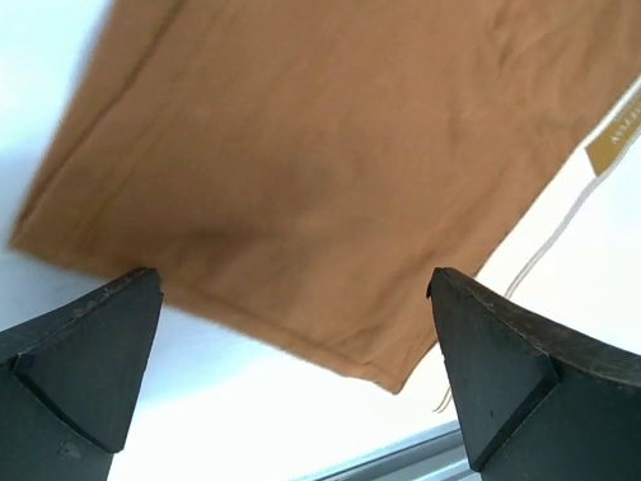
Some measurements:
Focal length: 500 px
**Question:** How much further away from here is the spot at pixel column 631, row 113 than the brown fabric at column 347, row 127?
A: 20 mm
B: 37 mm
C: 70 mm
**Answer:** C

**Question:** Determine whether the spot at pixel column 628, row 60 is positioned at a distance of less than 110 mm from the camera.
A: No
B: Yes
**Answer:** A

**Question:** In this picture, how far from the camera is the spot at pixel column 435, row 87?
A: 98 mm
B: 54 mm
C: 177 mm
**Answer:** C

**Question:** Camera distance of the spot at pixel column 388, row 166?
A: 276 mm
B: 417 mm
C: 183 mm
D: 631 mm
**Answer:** C

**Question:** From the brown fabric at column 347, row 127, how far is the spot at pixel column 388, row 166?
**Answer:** 24 mm

